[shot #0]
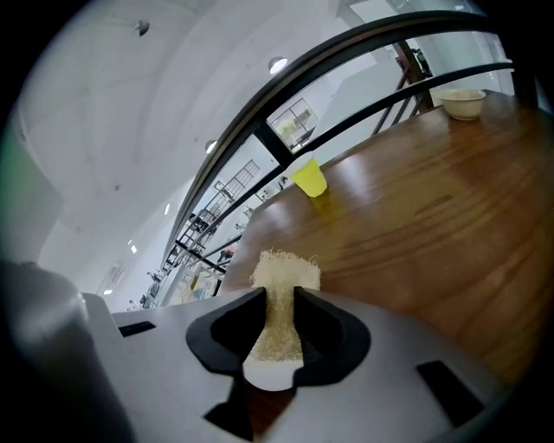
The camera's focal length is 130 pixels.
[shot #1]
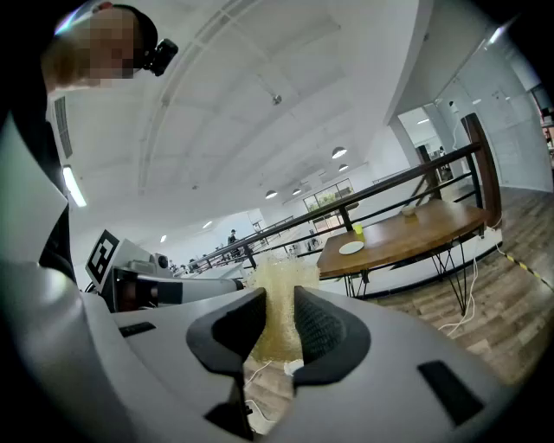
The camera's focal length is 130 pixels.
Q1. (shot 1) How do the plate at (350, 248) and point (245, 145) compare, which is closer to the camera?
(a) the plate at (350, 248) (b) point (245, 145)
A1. a

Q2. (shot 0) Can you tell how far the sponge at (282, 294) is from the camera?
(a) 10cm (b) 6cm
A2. a

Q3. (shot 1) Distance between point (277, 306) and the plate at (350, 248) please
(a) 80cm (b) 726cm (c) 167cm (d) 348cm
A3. a

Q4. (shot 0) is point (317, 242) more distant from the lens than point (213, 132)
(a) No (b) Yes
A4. a

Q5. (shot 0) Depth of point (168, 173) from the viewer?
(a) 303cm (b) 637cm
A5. a

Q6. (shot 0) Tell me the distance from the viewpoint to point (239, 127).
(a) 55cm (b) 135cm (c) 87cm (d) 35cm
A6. d

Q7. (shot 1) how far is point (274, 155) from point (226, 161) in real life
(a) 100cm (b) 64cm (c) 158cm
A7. c

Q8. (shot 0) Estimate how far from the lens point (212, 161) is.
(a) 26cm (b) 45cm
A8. b

